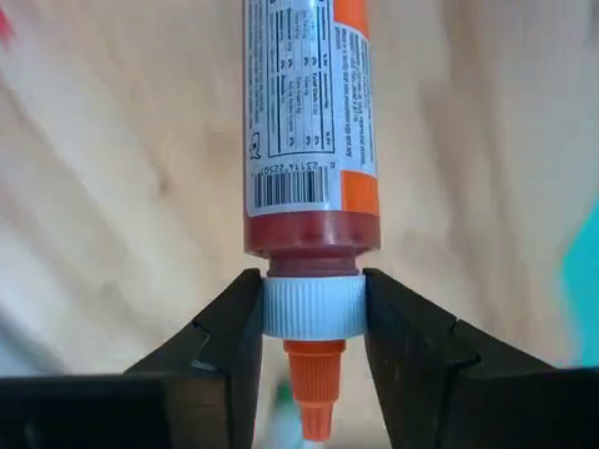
[INFO] range the orange bottle at (308, 112) to the surface at (407, 357) (centimeters): 5.6
[INFO] distance camera to the orange bottle at (308, 112) (centimeters): 9.2
[INFO] the surface at (407, 357) observed depth (centimeters): 8.2
[INFO] viewer distance to the surface at (516, 235) (centimeters): 18.9
